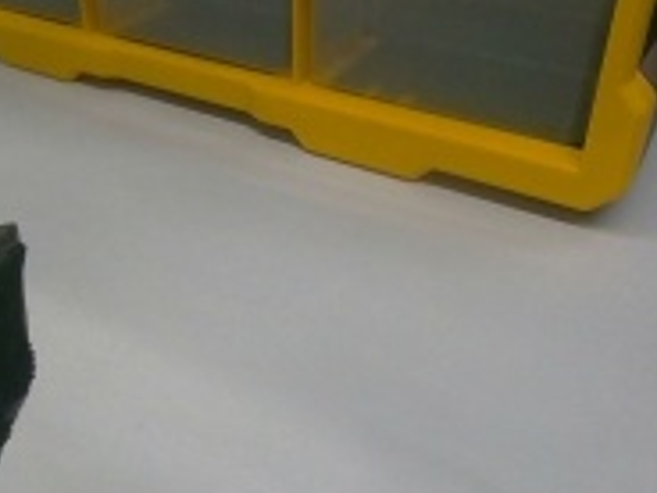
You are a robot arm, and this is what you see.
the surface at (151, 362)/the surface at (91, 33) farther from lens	the surface at (91, 33)
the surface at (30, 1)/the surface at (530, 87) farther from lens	the surface at (30, 1)
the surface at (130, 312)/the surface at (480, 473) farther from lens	the surface at (130, 312)
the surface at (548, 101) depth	11 inches
